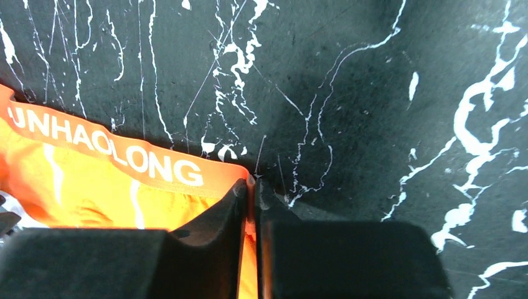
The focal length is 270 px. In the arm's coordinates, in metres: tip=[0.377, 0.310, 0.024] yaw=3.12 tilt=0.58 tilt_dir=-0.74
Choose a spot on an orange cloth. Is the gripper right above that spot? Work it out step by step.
Orange cloth: pixel (88, 177)
Where the gripper would land: (250, 183)
Gap right in the picture ≈ -0.151 m
Gap up in the picture ≈ -0.038 m (as if seen from straight overhead; perspective puts the point's pixel above the landing spot)
Picture right, in the arm's axes = (cos(yaw), sin(yaw)) = (cos(3.12), sin(3.12)) = (-1.000, 0.022)
Picture up, in the arm's axes = (-sin(yaw), cos(yaw)) = (-0.022, -1.000)
Move = gap right × picture right + gap up × picture up = -0.151 × (-1.000, 0.022) + (-0.038) × (-0.022, -1.000) = (0.152, 0.035) m
Target = tip + move = (0.377, 0.310) + (0.152, 0.035) = (0.529, 0.345) m
Distance to move = √(0.152² + 0.035²) = 0.156 m
Lined up (within 0.02 m)? 0.156 ≥ 0.02, so no
